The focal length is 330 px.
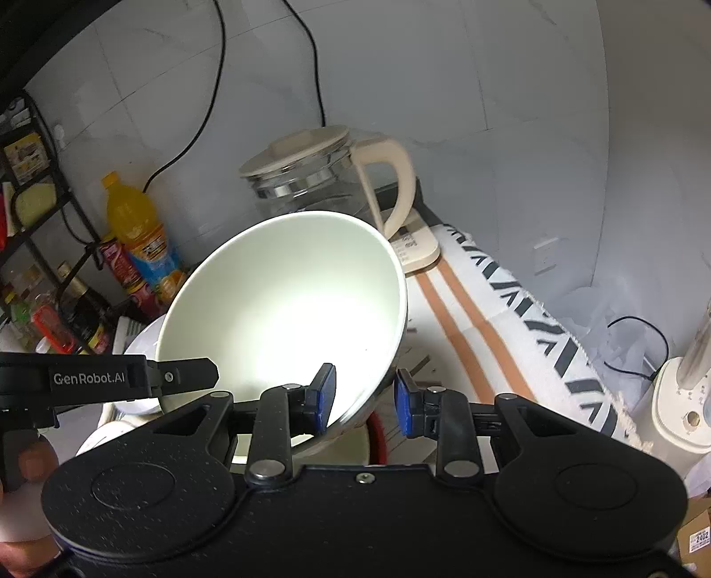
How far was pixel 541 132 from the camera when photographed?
0.56m

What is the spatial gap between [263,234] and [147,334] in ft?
1.35

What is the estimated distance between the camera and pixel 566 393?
245mm

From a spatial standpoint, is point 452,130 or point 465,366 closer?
point 465,366

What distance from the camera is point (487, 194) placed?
62.1 cm

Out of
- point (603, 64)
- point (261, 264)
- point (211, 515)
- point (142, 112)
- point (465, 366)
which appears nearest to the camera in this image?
point (211, 515)

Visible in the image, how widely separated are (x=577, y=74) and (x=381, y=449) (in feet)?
2.54

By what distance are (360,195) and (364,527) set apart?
379 millimetres

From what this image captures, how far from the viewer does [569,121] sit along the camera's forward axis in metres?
0.55

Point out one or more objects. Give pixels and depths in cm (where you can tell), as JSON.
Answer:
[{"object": "large pale bowl", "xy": [285, 320], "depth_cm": 20.6}, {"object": "white appliance", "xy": [685, 400]}, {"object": "red-rimmed bowl", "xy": [378, 431], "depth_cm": 19.4}, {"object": "black rack", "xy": [36, 222]}, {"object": "glass kettle", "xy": [320, 178]}]

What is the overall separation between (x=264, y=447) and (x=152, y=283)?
516 mm

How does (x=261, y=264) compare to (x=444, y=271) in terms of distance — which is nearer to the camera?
(x=261, y=264)

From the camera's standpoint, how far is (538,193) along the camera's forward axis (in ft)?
2.12

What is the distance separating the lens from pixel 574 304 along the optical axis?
2.654 ft

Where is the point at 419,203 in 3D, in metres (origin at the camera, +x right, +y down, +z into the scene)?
(0.096, -0.159, 0.570)

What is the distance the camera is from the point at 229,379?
0.19 m

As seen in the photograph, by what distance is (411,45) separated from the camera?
41.7 centimetres

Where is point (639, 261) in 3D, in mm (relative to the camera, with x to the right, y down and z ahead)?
(724, -85, 650)
